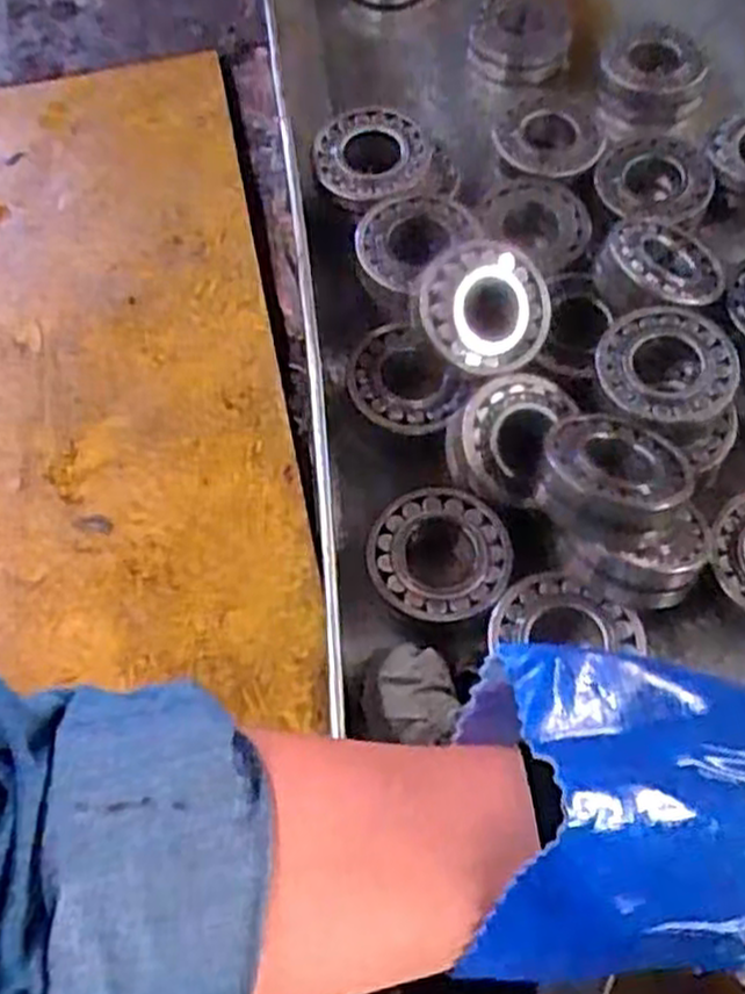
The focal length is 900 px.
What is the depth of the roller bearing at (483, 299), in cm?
80.3
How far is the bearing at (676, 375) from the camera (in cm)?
76.8
